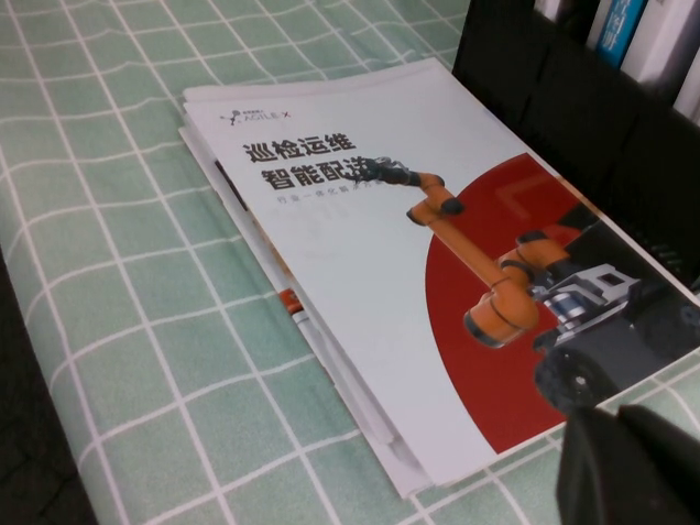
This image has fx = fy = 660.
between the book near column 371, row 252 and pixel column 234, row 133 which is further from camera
pixel column 234, row 133
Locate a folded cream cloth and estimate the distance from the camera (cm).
No folded cream cloth in view, so I can't say.
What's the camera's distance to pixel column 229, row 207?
42.2 centimeters
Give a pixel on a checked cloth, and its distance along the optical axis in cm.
column 107, row 252, 38.6 centimeters
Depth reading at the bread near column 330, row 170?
I can't see the bread here.
